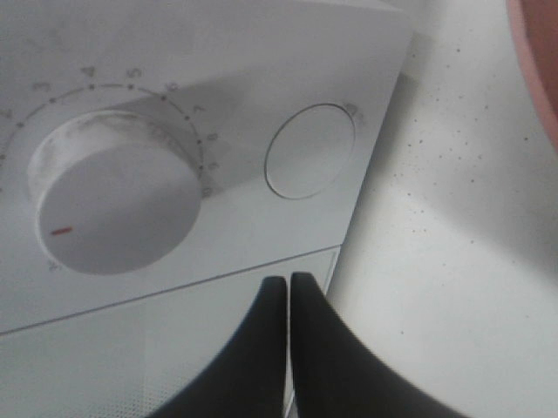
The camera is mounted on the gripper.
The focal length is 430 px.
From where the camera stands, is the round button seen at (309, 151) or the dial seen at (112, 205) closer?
The dial.
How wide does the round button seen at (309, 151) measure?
34 mm.
